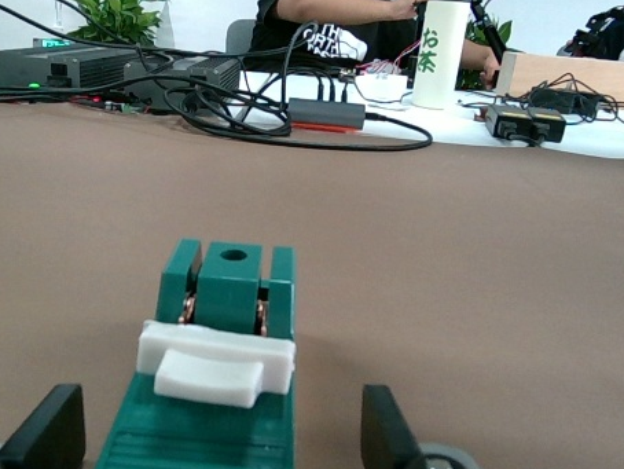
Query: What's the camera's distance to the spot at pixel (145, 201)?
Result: around 35.2 cm
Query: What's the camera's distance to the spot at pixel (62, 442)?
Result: around 13.3 cm
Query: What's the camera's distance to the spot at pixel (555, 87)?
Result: around 108.2 cm
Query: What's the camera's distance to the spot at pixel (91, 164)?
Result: around 41.5 cm
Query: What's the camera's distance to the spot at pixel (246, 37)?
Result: around 179.1 cm
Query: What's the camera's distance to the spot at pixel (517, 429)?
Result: around 18.8 cm
